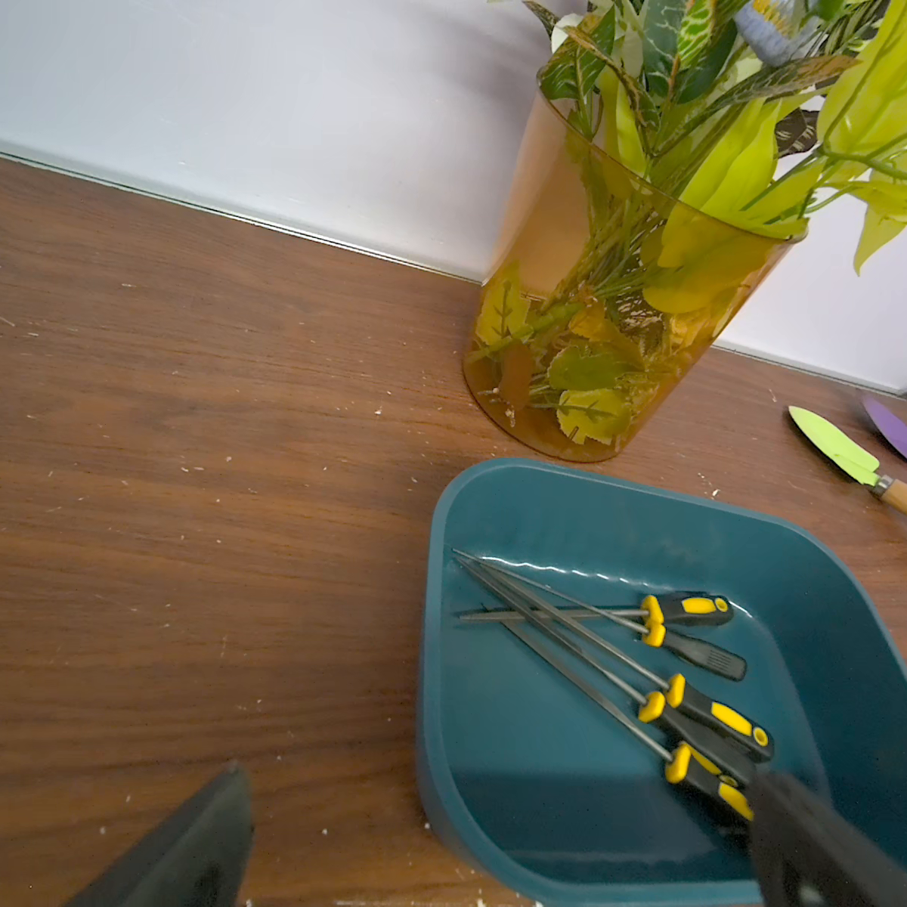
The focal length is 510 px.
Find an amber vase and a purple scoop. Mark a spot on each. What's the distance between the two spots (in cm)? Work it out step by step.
Amber vase: pixel (620, 281), depth: about 28.0 cm
Purple scoop: pixel (897, 432), depth: about 57.1 cm
Offset in the image plane: about 38.6 cm
Depth offset = 57.1 - 28.0 = 29.1 cm
Straight-line distance = sqrt(offset in the image plane^2 + depth offset^2) = sqrt(38.6^2 + 29.1^2) = 48.3 cm
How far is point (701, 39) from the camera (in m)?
0.227
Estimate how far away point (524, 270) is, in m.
0.315
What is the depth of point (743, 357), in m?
0.567
